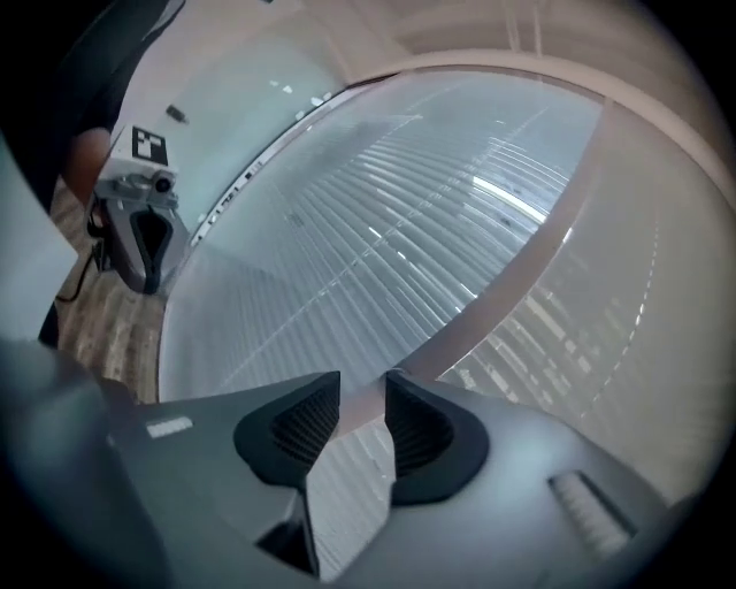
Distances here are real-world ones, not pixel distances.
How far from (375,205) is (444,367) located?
26.3cm

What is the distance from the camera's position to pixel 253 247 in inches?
16.79

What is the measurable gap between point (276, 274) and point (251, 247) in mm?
189

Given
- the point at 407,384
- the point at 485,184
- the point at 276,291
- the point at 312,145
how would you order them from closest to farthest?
1. the point at 407,384
2. the point at 485,184
3. the point at 276,291
4. the point at 312,145

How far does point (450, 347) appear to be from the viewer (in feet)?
0.461

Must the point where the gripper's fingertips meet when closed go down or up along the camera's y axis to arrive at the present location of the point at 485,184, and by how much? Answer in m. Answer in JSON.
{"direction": "up", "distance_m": 0.202}

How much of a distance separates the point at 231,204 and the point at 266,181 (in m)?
0.282

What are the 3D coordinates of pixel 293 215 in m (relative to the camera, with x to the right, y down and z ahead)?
(-0.172, -0.183, 0.391)

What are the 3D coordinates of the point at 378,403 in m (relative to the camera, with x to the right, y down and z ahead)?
(0.014, 0.105, 0.146)

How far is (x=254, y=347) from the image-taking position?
0.286 m

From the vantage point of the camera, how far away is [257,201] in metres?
0.549

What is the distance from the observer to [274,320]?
290 millimetres

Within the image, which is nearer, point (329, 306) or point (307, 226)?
point (329, 306)

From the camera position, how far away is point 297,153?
22.55 inches

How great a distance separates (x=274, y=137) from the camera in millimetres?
1148

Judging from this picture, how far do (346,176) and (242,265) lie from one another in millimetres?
357

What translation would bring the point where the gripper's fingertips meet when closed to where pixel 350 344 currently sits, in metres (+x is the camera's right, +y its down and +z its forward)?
(-0.010, 0.011, 0.095)

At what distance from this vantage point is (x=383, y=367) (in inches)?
6.76

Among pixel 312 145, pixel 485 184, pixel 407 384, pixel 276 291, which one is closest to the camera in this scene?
pixel 407 384

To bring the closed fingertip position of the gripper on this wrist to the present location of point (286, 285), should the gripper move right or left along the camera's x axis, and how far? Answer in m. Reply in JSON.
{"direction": "left", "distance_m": 0.136}

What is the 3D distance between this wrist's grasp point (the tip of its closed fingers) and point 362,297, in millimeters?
123

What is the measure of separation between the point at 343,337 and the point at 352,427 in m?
0.101

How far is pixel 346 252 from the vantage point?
0.886 feet

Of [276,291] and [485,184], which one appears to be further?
[276,291]

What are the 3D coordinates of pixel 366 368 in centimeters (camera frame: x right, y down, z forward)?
(0.2, 8.4, 18.0)

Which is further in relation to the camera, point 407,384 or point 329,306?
point 329,306
